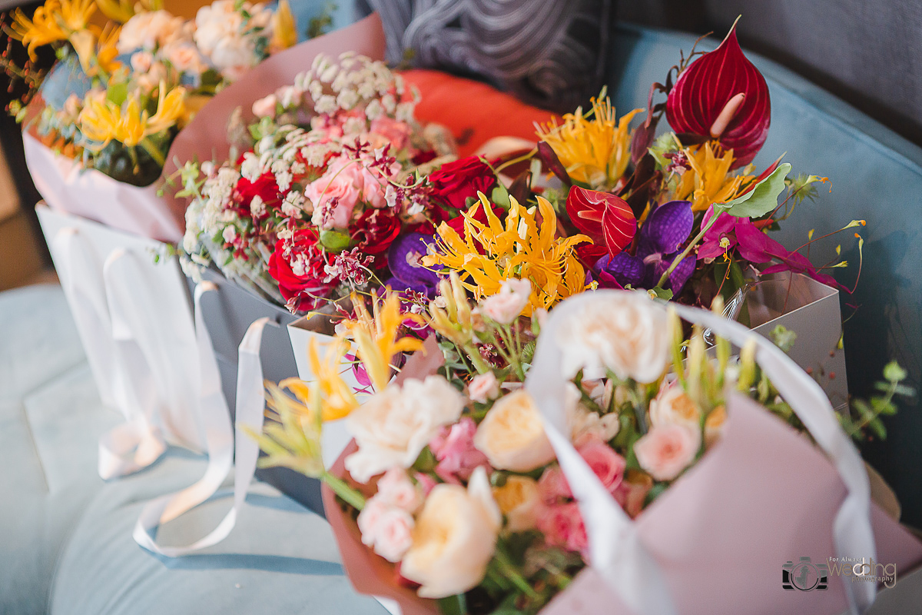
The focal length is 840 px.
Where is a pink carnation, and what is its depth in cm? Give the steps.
Location: (456, 451)
Edge pixels: (452, 482), (462, 417)
Apparent size = √((462 − 452)² + (482 − 417)²) = 66 px
Real size ≈ 4.4 cm
Distance = focal length × real size ÷ apparent size = 840 × 4.4 ÷ 66 = 56.0 cm
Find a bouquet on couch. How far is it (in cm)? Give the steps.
Location: (323, 189)
Edge pixels: (195, 261), (436, 125)
Apparent size = √((436 − 195)² + (261 − 125)²) = 277 px
Real size ≈ 27.6 cm
Distance = focal length × real size ÷ apparent size = 840 × 27.6 ÷ 277 = 83.7 cm
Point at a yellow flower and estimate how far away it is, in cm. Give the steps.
Location: (512, 253)
Edge pixels: (439, 240), (581, 266)
Apparent size = √((581 − 439)² + (266 − 240)²) = 144 px
Real size ≈ 11.4 cm
Distance = focal length × real size ÷ apparent size = 840 × 11.4 ÷ 144 = 66.5 cm
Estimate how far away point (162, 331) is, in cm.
107.9
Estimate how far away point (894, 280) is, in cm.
74.7
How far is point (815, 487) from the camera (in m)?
0.52
